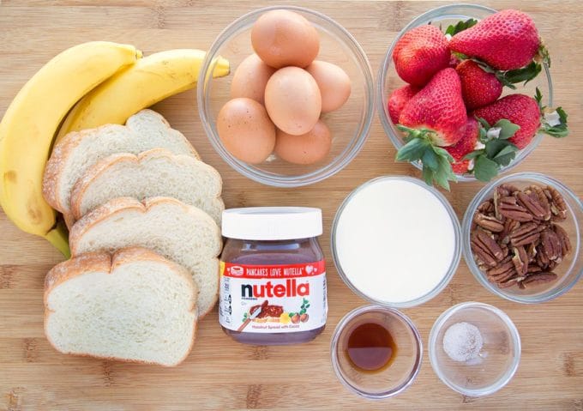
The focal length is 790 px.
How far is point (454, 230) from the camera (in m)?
0.647
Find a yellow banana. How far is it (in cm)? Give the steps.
Pixel: (139, 88)
Edges: (58, 133), (221, 57)
Apparent size = sqrt((221 - 58)^2 + (133 - 57)^2) = 180 px
True size ≈ 14.3 cm
Distance = focal length * true size / apparent size = 790 * 14.3 / 180 = 62.8 cm
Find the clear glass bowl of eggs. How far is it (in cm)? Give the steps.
Pixel: (286, 97)
Edges: (273, 8), (300, 184)
Apparent size = sqrt((300 - 273)^2 + (184 - 8)^2) = 178 px
True size ≈ 13.7 cm
Distance = focal length * true size / apparent size = 790 * 13.7 / 178 = 60.8 cm
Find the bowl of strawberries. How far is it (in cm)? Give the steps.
Pixel: (467, 93)
Edges: (392, 142), (543, 44)
Apparent size = sqrt((543 - 392)^2 + (142 - 44)^2) = 180 px
True size ≈ 13.3 cm
Distance = focal length * true size / apparent size = 790 * 13.3 / 180 = 58.4 cm
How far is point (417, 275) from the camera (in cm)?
64.2
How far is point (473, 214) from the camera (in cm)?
65.0
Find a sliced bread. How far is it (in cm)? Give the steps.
Pixel: (105, 146)
Edges: (43, 180), (168, 125)
Apparent size = sqrt((168 - 43)^2 + (180 - 125)^2) = 137 px
True size ≈ 10.7 cm
Distance = focal length * true size / apparent size = 790 * 10.7 / 137 = 61.7 cm
